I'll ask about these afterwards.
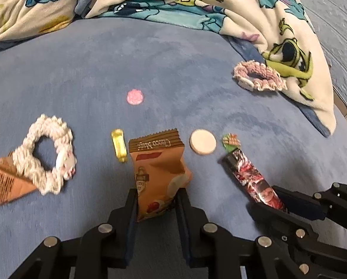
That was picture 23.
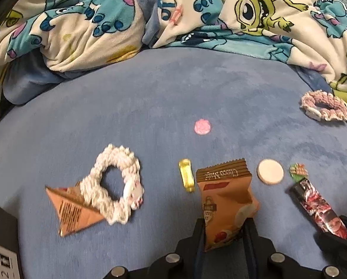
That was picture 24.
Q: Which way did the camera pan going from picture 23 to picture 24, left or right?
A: left
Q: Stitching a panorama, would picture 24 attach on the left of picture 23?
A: yes
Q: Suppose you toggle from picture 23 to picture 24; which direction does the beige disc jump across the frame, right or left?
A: right
